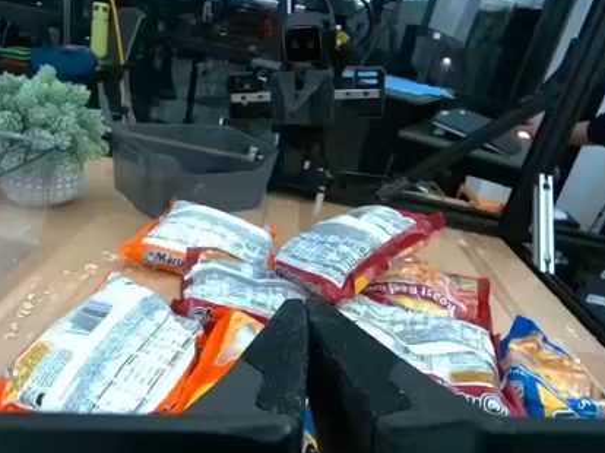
How far would my fingertips travel in a straight line to get to the packet at (x=332, y=259)?
A) 260 mm
B) 113 mm
C) 75 mm
D) 172 mm
A
